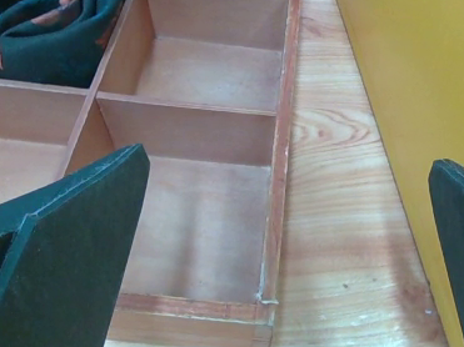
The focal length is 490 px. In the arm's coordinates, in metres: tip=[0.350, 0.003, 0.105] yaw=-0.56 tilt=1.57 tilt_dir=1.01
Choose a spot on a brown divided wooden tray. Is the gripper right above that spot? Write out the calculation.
Brown divided wooden tray: pixel (289, 87)
Going straight down, the gripper lands at: (280, 228)
Offset right in the picture ≈ 0.002 m
Offset up in the picture ≈ 0.072 m
Picture right, in the arm's axes = (cos(yaw), sin(yaw)) = (cos(-0.56), sin(-0.56)) = (0.847, -0.531)
Picture up, in the arm's axes = (-sin(yaw), cos(yaw)) = (0.531, 0.847)
Move = offset right * picture right + offset up * picture up = 0.002 * (0.847, -0.531) + 0.072 * (0.531, 0.847) = (0.040, 0.060) m
Target = tip + move = (0.350, 0.003) + (0.040, 0.060) = (0.390, 0.063) m
Distance to move = sqrt(0.040^2 + 0.060^2) = 0.072 m
Lined up (within 0.02 m)? 0.072 >= 0.02, so no
